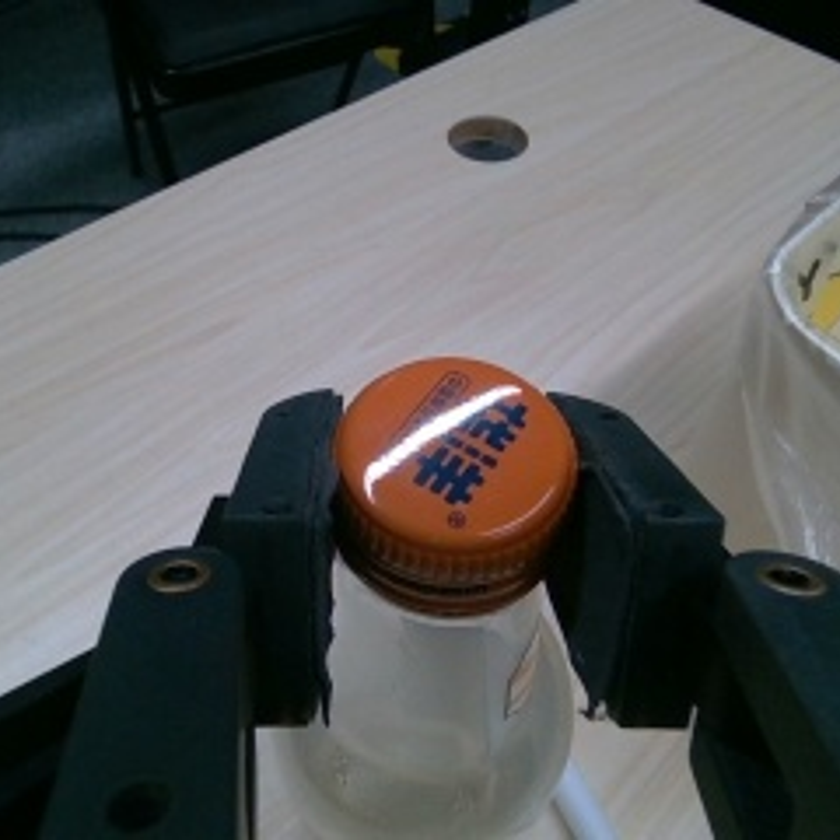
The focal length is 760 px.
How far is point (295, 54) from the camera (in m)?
1.03
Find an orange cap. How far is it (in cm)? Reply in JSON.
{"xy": [456, 463], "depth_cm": 8.8}
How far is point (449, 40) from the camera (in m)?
1.75
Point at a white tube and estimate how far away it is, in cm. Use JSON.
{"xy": [575, 803], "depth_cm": 24.7}
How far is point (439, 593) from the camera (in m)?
0.09
